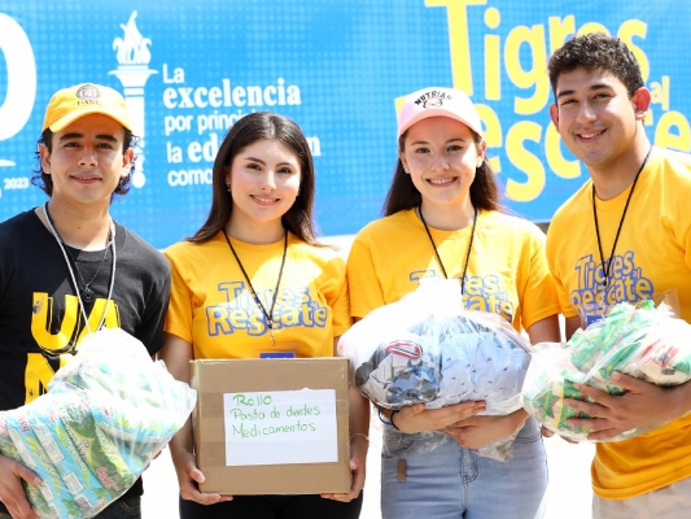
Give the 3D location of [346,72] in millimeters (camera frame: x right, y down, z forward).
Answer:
(10, -1443, 7145)

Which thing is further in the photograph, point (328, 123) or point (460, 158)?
point (328, 123)

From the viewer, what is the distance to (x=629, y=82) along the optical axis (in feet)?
8.92

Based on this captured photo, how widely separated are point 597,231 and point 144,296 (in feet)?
4.43

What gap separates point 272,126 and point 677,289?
134cm

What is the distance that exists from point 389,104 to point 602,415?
207 inches

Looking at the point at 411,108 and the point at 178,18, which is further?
the point at 178,18

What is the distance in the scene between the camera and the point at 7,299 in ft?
8.37

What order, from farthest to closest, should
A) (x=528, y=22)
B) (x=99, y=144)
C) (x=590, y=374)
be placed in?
(x=528, y=22) → (x=99, y=144) → (x=590, y=374)

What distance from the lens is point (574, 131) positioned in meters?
2.72

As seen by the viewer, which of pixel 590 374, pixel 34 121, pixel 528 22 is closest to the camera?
pixel 590 374

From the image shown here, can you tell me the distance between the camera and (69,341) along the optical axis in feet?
8.45

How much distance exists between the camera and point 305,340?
2.86 meters

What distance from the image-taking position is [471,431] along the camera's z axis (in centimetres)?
264

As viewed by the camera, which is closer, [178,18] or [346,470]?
[346,470]

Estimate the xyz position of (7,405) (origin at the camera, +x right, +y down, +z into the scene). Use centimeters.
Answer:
(-94, 41, 260)

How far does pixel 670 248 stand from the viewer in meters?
2.56

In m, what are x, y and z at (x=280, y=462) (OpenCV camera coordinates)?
(-0.18, 0.56, 2.55)

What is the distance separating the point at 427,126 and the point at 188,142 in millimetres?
3949

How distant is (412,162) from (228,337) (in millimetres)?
805

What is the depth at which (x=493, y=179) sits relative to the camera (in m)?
3.17

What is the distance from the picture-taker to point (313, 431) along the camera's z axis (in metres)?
2.56

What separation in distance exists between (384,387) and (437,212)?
0.73 metres
